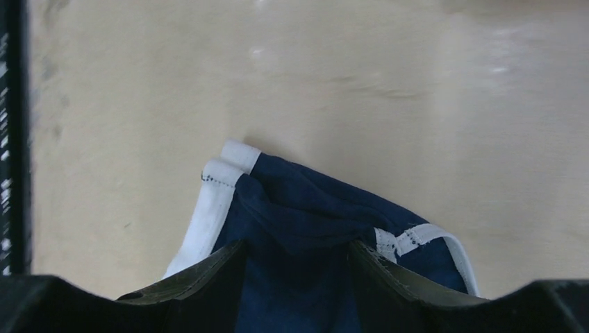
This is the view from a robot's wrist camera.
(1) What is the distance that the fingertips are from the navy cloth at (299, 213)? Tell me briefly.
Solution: Straight-line range from the fingertips to the navy cloth at (299, 213): 16 mm.
